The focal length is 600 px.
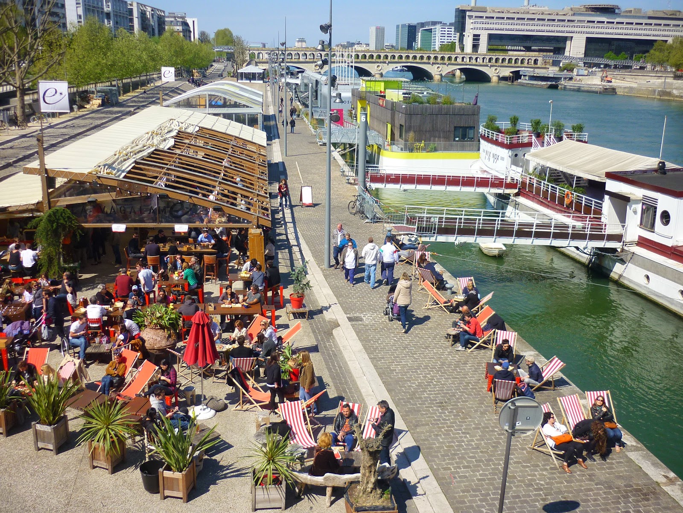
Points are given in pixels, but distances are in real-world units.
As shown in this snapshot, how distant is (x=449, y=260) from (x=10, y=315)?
1570 centimetres

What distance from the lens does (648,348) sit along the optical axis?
56.3 ft

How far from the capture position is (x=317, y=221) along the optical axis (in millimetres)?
23609

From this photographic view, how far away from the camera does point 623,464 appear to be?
366 inches

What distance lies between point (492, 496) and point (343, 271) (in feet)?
33.9

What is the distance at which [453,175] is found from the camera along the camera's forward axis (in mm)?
32562

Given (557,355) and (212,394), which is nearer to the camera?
(212,394)

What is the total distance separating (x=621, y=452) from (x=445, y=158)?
28.5 metres

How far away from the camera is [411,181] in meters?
31.0

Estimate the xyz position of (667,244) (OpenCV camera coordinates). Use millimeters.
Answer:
(10620, -383, 19500)

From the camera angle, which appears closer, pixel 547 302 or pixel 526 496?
pixel 526 496

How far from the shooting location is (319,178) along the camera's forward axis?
104ft

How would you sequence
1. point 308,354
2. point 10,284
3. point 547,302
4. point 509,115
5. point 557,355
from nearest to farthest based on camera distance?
1. point 308,354
2. point 10,284
3. point 557,355
4. point 547,302
5. point 509,115

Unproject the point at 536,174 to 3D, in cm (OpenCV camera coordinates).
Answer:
(970, -408, 2972)

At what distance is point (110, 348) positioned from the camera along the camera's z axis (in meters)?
11.7

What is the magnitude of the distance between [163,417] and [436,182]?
2458 centimetres

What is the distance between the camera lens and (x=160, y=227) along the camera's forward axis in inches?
633

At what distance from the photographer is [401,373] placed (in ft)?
39.2

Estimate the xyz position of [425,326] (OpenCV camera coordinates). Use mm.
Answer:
(2018, 1671, 14328)

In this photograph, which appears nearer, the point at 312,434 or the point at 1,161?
the point at 312,434

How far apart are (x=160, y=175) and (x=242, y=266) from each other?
3259mm

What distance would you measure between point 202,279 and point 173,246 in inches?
58.5

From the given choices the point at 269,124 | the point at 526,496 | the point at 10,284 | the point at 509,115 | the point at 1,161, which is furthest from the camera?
the point at 509,115
